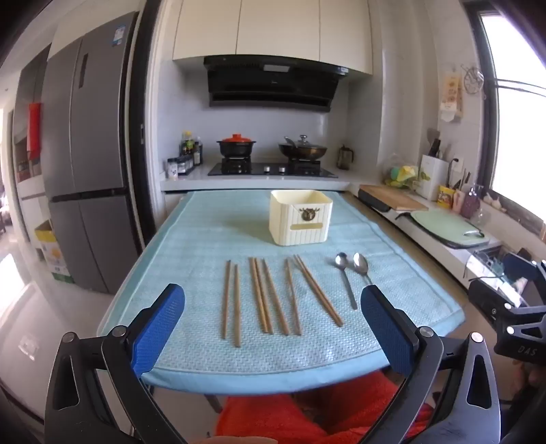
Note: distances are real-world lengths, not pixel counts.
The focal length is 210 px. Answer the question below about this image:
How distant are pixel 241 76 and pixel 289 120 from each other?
19.99 inches

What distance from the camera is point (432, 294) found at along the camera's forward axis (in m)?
0.391

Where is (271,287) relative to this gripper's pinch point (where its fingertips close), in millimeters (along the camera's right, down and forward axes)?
(0, 94, 304)

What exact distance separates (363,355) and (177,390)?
0.305 m

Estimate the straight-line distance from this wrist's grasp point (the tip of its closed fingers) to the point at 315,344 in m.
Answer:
0.243

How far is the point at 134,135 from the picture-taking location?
31.20 inches

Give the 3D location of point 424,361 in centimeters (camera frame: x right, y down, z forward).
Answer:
(5.4, 4.7, 4.7)

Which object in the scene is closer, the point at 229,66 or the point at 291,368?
the point at 291,368

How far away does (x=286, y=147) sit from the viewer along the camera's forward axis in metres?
1.223

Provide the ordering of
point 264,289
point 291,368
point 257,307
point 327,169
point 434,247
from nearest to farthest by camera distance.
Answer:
point 291,368 < point 257,307 < point 264,289 < point 434,247 < point 327,169

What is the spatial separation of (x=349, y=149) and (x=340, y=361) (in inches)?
58.77

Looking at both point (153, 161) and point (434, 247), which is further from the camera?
point (153, 161)

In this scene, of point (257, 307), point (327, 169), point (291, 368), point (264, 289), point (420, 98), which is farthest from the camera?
point (327, 169)

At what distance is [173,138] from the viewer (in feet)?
3.735

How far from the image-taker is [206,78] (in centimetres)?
123.4

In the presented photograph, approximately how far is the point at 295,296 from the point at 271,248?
0.638ft

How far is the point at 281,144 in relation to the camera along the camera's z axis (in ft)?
4.075

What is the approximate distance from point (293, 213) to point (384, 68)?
1190 millimetres

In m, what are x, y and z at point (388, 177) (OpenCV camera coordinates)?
(0.721, -0.300, 1.127)

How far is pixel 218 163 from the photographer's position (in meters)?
1.422

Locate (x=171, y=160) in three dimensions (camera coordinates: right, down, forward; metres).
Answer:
(-0.531, -0.352, 1.000)

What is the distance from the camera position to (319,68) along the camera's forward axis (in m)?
0.990

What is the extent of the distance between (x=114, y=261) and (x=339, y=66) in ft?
6.169

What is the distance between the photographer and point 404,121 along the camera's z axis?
1029mm

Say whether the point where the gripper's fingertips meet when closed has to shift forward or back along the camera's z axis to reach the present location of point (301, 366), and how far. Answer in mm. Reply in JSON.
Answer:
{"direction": "forward", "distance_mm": 140}

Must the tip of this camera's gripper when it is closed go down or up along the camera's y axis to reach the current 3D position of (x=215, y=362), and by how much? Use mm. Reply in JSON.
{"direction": "down", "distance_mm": 173}

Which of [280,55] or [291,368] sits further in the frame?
[280,55]
